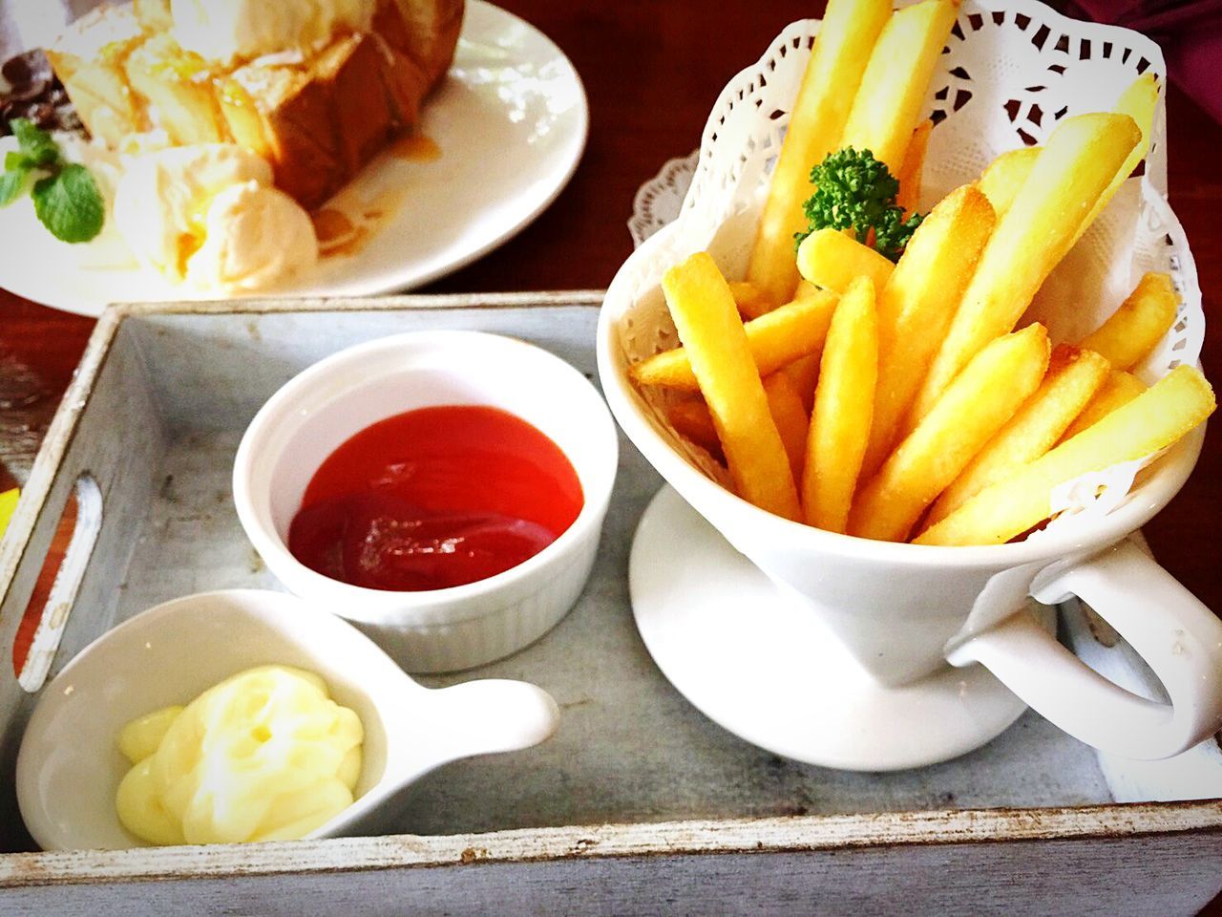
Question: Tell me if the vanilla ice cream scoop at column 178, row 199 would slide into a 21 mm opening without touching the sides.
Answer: no

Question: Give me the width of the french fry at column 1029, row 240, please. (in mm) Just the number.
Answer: 13

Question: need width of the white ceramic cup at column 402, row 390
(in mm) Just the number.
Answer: 83

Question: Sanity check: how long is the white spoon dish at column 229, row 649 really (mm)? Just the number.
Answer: 104

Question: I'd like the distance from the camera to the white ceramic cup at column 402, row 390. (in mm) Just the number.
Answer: 346

